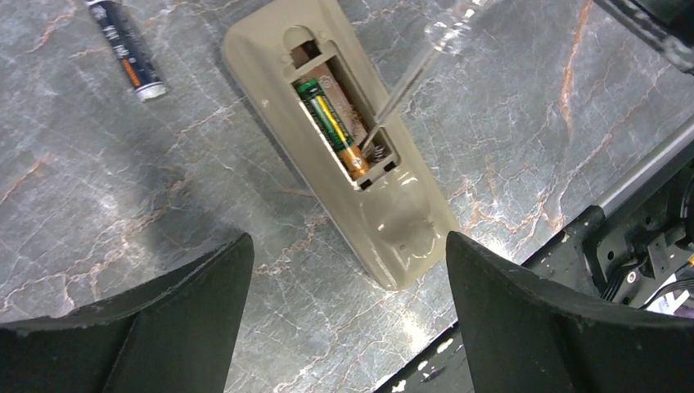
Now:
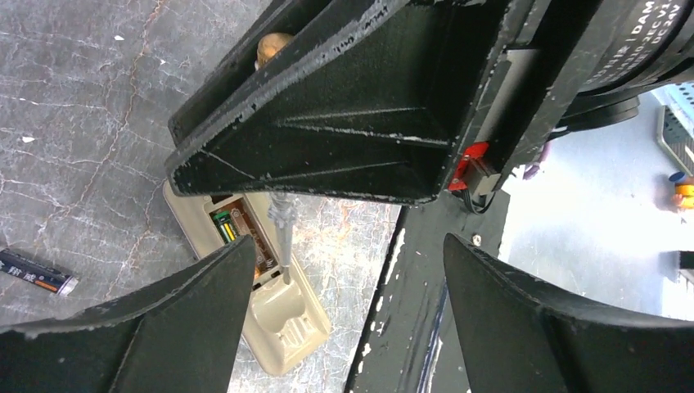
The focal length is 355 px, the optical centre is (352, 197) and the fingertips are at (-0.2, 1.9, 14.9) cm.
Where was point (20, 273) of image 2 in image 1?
[115, 38]
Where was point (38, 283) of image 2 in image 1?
[125, 65]
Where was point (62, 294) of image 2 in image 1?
[140, 95]
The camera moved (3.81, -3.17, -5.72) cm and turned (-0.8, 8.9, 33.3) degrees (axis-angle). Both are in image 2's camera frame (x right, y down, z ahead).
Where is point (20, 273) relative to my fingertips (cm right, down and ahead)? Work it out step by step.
In image 1: (115, 38)
Lens distortion: small
Without the rotation = (115, 38) rotated by (0.8, -8.9, -33.3) degrees = (-35, 206)
Parallax in y = 206 − 273 = -67 px
Pixels from centre = 206 − 197 = 9 px
Depth = (focal length × move down − pixels from centre × move ahead) ÷ parallax = (355 × (-3.17) − 9 × (-5.72)) ÷ (-67) = (-1125.35 − (-51.48)) ÷ (-67) = -1073.87 ÷ (-67) = 16.0 cm
Right of the camera ≈ -15.2 cm
Down from the camera ≈ 3.5 cm
Offset = (right, down, depth) − fingertips = (-15.2, 3.5, 16.0) − (-0.2, 1.9, 14.9) = (-15.0, 1.6, 1.1) cm
Between the fingers? no
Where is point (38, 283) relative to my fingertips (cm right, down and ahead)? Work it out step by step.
In image 1: (125, 65)
Lens distortion: small
Without the rotation = (125, 65) rotated by (0.8, -8.9, -33.3) degrees = (-5, 225)
Parallax in y = 225 − 283 = -58 px
Pixels from centre = 225 − 197 = 28 px
Depth = (focal length × move down − pixels from centre × move ahead) ÷ parallax = (355 × (-3.17) − 28 × (-5.72)) ÷ (-58) = (-1125.35 − (-160.16)) ÷ (-58) = -965.19 ÷ (-58) = 16.6 cm
Right of the camera = (x − centre x) × depth ÷ focal length = (38 − 352) × 16.6 ÷ 355 = -14.7 cm
Down from the camera = (y − centre y) × depth ÷ focal length = (283 − 197) × 16.6 ÷ 355 = 4.0 cm
Offset = (right, down, depth) − fingertips = (-14.7, 4.0, 16.6) − (-0.2, 1.9, 14.9) = (-14.5, 2.1, 1.7) cm
Between the fingers? no
